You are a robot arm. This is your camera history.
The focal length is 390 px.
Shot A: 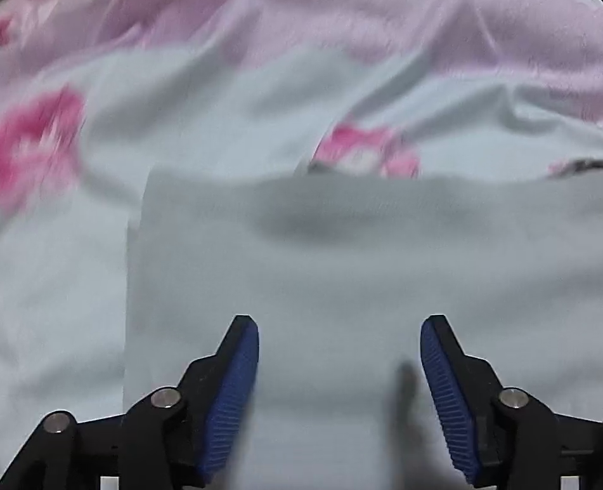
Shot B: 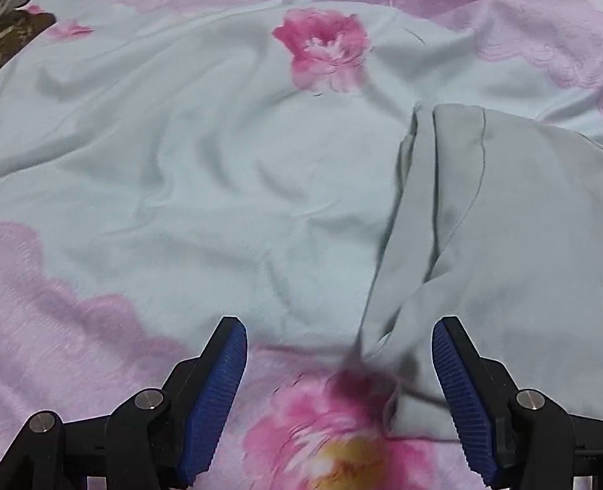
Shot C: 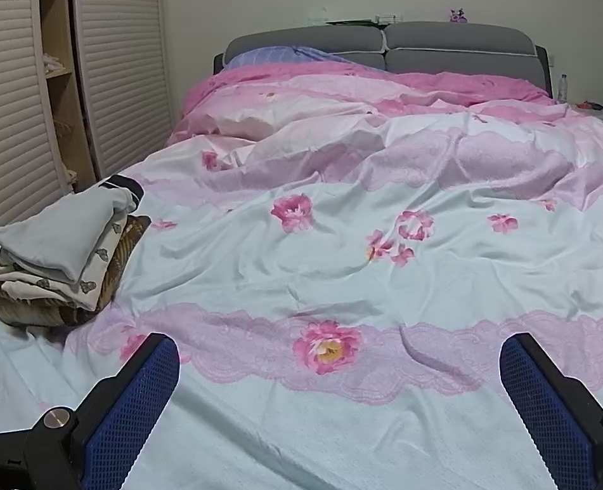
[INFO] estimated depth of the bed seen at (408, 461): 26.1 cm.
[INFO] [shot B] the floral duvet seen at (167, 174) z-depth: 18.8 cm.
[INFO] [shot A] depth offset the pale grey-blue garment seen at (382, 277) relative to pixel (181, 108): -3.4 cm.
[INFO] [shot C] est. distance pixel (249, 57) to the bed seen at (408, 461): 158.2 cm.
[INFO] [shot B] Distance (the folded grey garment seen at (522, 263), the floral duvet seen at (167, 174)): 18.7 cm.
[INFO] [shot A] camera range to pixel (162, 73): 18.8 cm.
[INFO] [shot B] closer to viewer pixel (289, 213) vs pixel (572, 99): Pixel (289, 213).
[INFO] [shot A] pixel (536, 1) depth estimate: 20.8 cm.
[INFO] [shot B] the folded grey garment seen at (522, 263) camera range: 17.6 cm.
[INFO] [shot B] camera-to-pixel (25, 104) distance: 21.6 cm.
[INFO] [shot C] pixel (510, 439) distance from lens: 25.9 cm.
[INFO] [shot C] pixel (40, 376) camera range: 37.2 cm.
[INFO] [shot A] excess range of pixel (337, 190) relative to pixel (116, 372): 4.0 cm.
